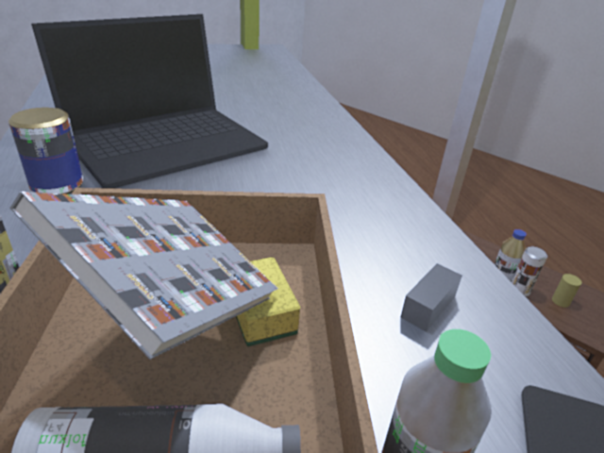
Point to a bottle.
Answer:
(443, 399)

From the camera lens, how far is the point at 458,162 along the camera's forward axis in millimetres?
1982

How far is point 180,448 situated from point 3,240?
0.281 metres

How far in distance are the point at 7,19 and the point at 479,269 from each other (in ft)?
8.524

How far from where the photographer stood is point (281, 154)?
829mm

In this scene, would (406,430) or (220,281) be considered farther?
(220,281)

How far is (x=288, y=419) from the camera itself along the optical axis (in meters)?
0.386

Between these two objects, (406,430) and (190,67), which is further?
(190,67)

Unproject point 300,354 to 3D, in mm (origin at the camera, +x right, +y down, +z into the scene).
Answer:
(-1, 126, 445)

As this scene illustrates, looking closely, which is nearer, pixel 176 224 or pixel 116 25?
pixel 176 224

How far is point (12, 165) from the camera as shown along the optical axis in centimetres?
73.0

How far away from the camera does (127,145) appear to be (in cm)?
78.8

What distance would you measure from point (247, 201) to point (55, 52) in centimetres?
47.6

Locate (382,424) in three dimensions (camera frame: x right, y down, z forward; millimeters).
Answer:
(70, 171, 391)

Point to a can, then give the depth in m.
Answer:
(46, 150), 0.621 m

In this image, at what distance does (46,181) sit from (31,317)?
0.289m

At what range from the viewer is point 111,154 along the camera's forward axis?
757 mm

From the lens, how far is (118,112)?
0.845 meters

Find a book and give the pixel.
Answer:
(146, 263)

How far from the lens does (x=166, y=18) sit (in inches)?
33.38

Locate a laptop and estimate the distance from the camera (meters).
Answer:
(139,95), 0.859 meters
